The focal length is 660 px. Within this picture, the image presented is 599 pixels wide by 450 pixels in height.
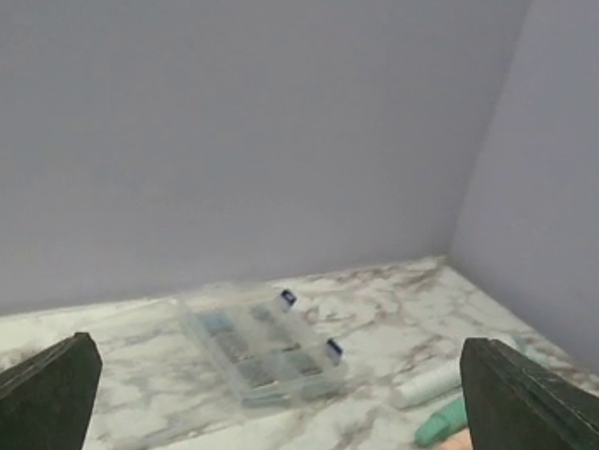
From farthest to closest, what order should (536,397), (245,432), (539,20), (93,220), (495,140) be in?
(495,140)
(539,20)
(93,220)
(245,432)
(536,397)

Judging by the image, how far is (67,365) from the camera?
130mm

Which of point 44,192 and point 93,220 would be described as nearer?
point 44,192

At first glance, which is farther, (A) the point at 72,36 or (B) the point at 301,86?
(B) the point at 301,86

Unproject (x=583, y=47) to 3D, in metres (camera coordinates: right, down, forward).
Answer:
(0.402, -0.250, 0.939)

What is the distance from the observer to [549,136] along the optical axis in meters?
0.99

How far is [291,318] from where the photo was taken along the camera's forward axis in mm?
870

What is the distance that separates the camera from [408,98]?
957mm

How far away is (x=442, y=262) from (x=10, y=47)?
758 mm

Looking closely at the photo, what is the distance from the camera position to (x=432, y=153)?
103.7 centimetres

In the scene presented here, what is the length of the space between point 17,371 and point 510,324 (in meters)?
0.95

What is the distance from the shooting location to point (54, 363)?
12.5 cm

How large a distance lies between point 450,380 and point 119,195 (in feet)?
1.50

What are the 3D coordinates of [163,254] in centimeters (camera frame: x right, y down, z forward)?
(-17.6, 3.9, 85.7)

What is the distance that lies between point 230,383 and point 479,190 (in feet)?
1.94

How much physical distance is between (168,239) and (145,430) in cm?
27.6

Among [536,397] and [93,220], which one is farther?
[93,220]

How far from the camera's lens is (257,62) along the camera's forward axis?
80.2 cm

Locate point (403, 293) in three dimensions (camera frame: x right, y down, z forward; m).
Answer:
(0.162, 0.106, 1.016)

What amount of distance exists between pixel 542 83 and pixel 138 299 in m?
0.67

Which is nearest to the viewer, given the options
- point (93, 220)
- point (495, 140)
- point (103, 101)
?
point (103, 101)

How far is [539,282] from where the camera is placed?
3.355 feet

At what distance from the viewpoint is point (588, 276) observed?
94.9 cm
